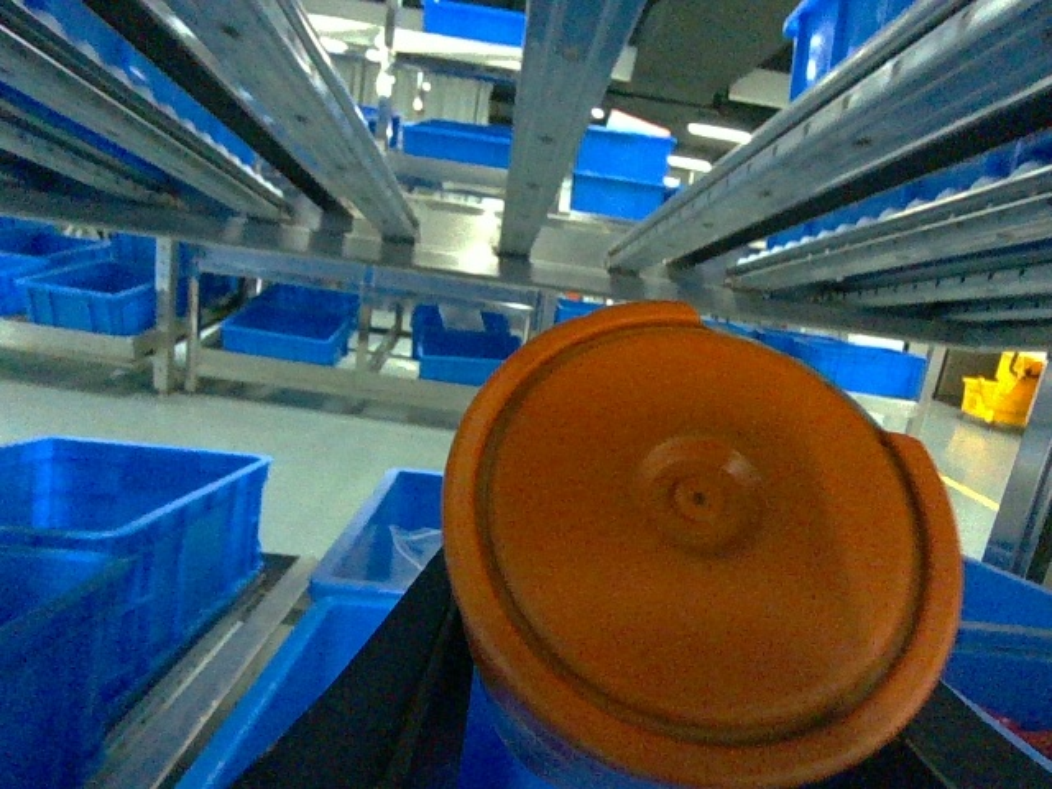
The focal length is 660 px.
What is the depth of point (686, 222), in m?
0.560
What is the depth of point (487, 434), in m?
0.064
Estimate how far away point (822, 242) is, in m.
0.591
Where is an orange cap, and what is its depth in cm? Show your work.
Pixel: (707, 566)
Edge pixels: (470, 410), (918, 708)
Span in pixels = √((918 − 470)² + (708 − 410)²) = 538 px
True span ≈ 5.0 cm
Distance from the camera = focal length × true span ÷ span in pixels = 660 × 5.0 ÷ 538 = 6.1 cm
